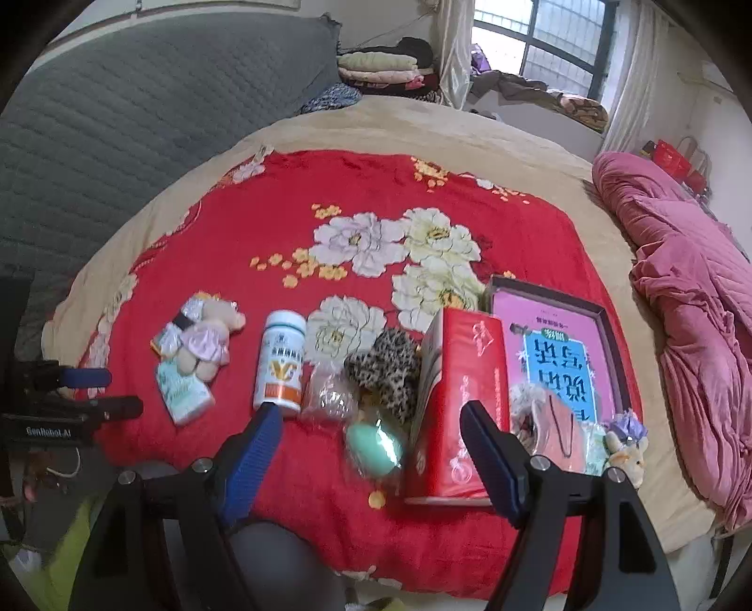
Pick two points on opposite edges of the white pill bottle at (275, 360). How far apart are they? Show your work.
Real size ~ 4.7 cm
Endpoints: (258, 359), (303, 363)
Size in the image = sqrt((303 - 258)**2 + (363 - 359)**2) = 45 px
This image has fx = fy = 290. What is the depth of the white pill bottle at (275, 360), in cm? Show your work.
Distance = focal length * real size / size in the image = 290 * 4.7 / 45 = 30.3 cm
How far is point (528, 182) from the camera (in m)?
0.72
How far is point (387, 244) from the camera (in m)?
0.46
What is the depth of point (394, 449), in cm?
24.1
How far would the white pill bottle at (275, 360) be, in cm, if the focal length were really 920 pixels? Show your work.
Distance = focal length * real size / size in the image = 920 * 4.7 / 45 = 96.1 cm
